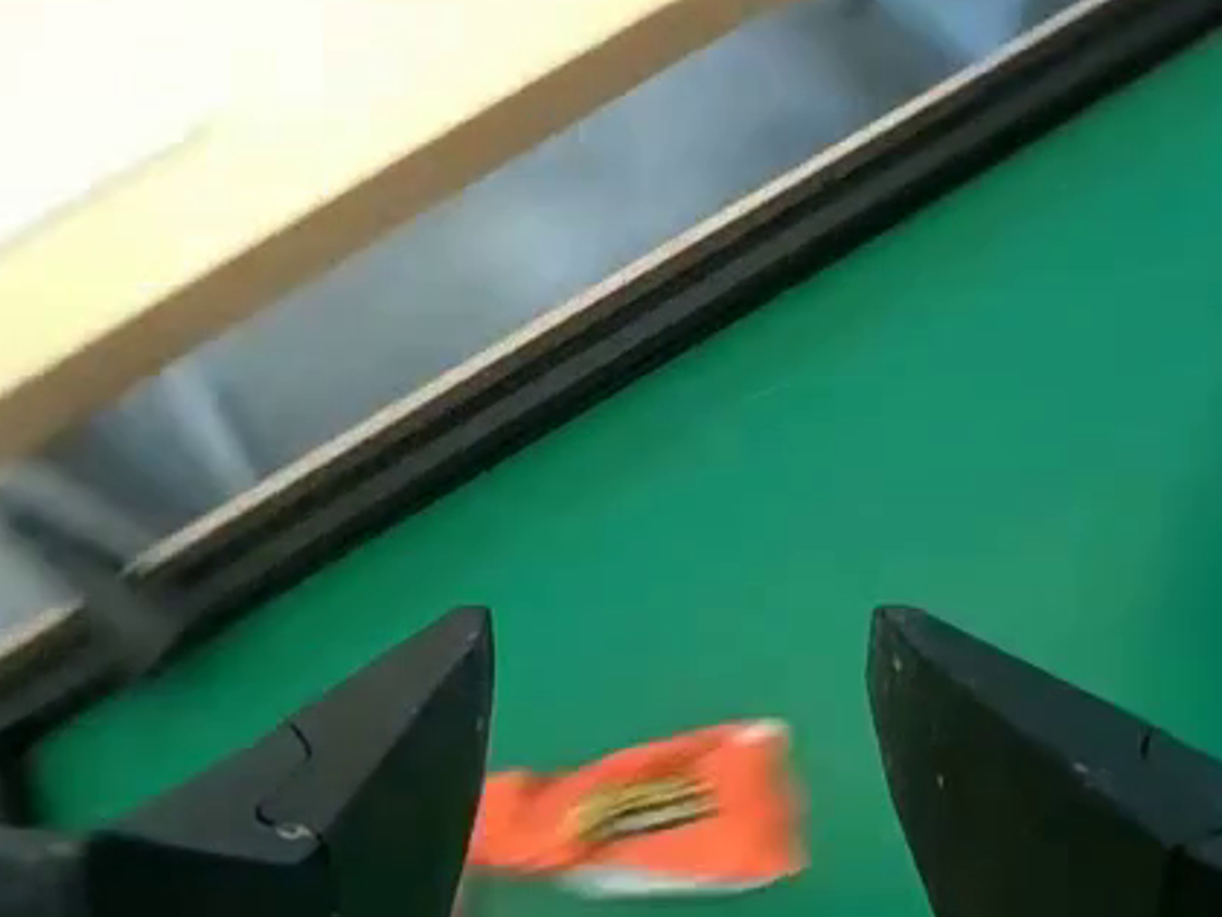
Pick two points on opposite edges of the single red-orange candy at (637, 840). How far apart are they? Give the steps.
Real size ≈ 3.4 cm
Endpoints: (620, 753), (649, 896)
Apparent size = √((649 - 620)² + (896 - 753)²) = 146 px
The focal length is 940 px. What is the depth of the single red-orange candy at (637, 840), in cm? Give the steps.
Depth = focal length × real size / apparent size = 940 × 3.4 / 146 = 21.9 cm
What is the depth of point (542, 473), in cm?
27.7
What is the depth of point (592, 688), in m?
0.25
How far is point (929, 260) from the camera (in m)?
0.28
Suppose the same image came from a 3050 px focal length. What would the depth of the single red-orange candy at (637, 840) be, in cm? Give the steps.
Depth = focal length × real size / apparent size = 3050 × 3.4 / 146 = 71.0 cm
